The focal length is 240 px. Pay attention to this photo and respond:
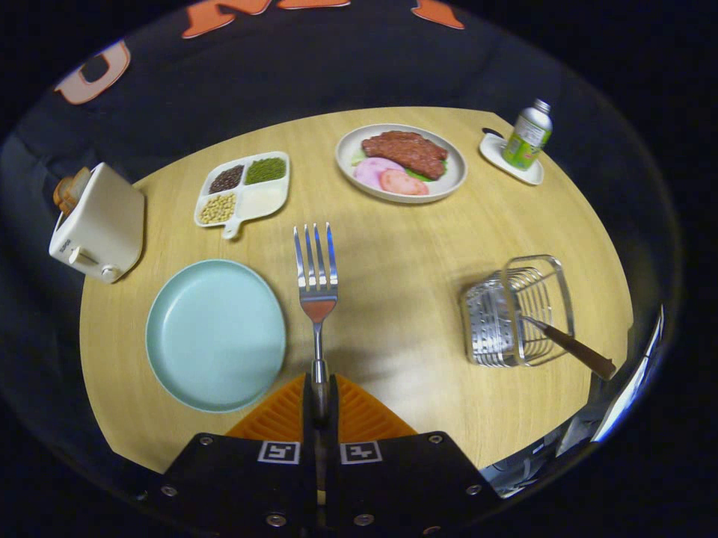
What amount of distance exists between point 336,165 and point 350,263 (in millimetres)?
205

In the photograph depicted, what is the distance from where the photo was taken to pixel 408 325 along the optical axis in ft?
0.85

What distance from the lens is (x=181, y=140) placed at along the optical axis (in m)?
0.45

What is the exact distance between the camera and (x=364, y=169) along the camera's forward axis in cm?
33.9

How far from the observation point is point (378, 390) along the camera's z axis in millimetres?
230

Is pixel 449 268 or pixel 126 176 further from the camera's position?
pixel 126 176

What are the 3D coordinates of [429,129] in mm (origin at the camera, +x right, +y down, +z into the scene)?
(159, -328, 415)

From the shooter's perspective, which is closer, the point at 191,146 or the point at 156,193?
the point at 156,193

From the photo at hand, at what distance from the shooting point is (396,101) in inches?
18.95

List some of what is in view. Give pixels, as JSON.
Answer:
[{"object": "fork", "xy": [315, 280]}]

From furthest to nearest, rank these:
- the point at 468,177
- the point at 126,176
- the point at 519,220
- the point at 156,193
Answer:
the point at 126,176 → the point at 156,193 → the point at 468,177 → the point at 519,220

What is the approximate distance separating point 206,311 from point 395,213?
0.29 m

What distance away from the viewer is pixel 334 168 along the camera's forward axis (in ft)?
1.21

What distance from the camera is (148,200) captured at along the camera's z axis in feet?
1.26

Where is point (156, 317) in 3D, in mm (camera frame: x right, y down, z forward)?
(-270, 75, 242)

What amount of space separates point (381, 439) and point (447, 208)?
325mm

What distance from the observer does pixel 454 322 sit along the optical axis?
257mm

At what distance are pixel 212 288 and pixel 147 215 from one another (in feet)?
1.03
